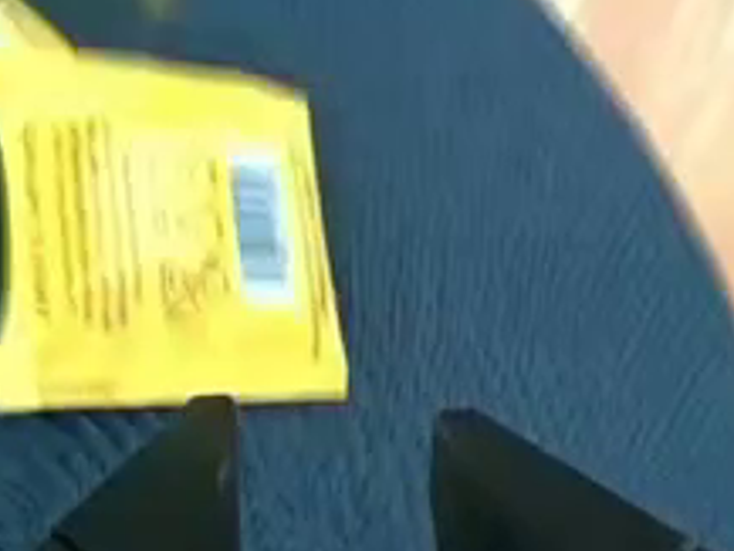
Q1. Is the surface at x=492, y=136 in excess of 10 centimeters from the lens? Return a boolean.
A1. True

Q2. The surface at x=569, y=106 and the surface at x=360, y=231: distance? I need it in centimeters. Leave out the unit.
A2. 7.7

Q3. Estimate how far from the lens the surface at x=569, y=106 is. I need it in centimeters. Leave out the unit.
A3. 27.5

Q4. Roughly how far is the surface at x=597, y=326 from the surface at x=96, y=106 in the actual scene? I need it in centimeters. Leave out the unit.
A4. 12.3

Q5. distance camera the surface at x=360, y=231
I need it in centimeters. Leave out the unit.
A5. 22.7

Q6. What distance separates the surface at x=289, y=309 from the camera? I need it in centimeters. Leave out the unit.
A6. 20.9

